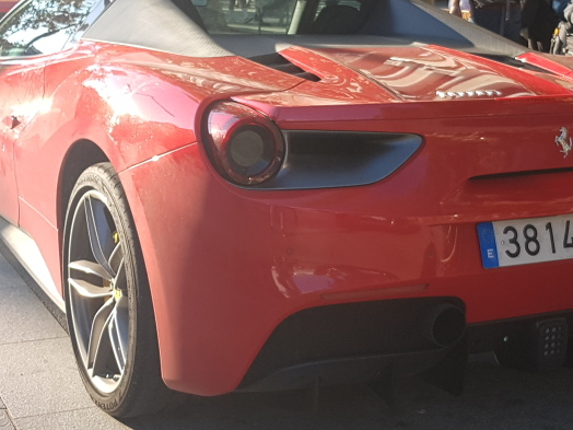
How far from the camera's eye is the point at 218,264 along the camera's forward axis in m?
2.92

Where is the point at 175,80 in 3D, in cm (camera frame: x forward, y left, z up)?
(318, 30, 36)

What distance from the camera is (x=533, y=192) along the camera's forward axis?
3.06 m

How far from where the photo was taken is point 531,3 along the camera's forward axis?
8.99 meters

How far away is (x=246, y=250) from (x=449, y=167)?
1.81 feet

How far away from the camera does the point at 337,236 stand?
2853 mm

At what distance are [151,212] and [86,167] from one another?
661 mm

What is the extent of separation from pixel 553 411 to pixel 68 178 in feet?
5.58

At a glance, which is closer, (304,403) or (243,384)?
(243,384)

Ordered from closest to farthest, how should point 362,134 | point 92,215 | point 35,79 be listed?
1. point 362,134
2. point 92,215
3. point 35,79

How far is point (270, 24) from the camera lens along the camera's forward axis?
14.7 feet

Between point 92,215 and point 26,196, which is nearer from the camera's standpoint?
point 92,215

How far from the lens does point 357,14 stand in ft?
15.2

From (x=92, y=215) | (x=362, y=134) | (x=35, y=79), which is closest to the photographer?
(x=362, y=134)

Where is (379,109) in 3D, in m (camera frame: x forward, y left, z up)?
(2.90, -0.23, 0.26)

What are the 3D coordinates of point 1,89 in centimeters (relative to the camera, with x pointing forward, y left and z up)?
(465, 111, 49)

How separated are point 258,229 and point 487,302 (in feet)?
2.14

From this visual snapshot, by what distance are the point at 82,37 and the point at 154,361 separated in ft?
4.58

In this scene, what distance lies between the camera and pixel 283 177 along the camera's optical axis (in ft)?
9.41

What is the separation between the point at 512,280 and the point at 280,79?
0.82m

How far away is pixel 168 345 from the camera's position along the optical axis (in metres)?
3.09

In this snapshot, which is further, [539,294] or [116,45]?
[116,45]

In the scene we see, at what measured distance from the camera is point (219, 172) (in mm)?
2880
